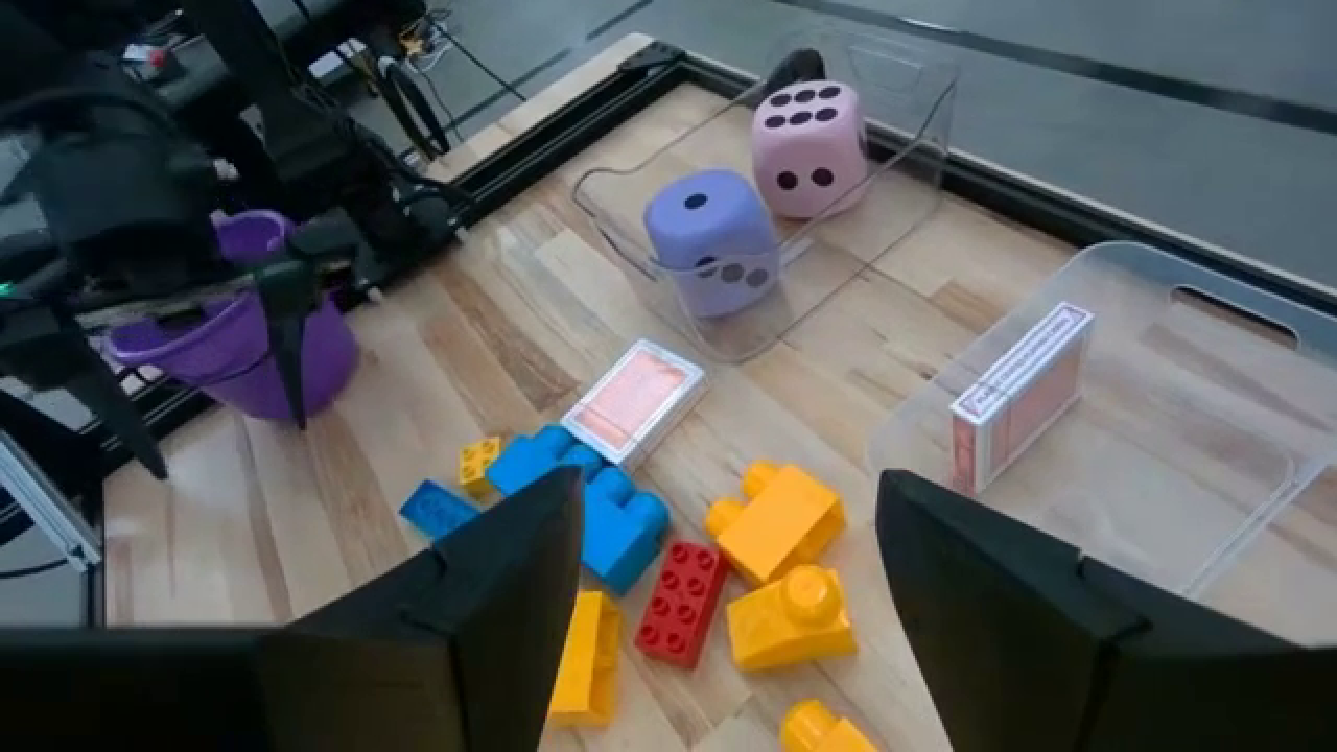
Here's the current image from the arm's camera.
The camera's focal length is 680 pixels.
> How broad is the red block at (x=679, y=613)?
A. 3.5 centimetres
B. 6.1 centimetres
A
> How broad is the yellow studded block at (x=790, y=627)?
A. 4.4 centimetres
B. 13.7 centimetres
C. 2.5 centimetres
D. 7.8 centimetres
A
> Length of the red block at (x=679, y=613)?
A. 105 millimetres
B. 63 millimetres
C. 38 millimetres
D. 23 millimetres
B
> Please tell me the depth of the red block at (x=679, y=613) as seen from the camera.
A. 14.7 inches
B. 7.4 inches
A
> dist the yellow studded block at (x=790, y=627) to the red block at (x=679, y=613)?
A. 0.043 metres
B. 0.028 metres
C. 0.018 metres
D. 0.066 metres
D
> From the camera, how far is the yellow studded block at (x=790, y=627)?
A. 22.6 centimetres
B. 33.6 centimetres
B
